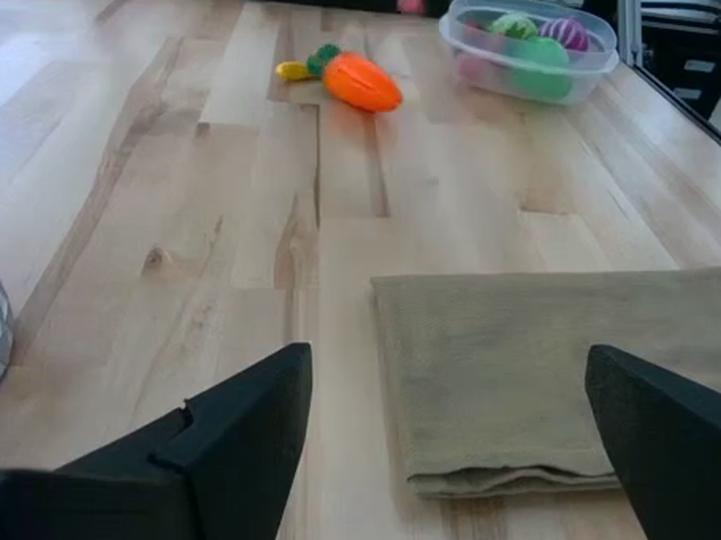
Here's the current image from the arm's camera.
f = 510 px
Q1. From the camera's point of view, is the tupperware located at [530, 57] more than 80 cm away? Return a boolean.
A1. false

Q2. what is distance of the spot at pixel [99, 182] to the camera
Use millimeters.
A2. roughly 311 mm

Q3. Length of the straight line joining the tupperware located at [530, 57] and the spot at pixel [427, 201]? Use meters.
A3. roughly 0.227 m

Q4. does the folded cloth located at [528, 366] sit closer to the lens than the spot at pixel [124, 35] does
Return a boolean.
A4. true

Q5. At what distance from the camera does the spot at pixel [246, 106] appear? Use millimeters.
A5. roughly 400 mm

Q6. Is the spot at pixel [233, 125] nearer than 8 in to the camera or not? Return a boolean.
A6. false

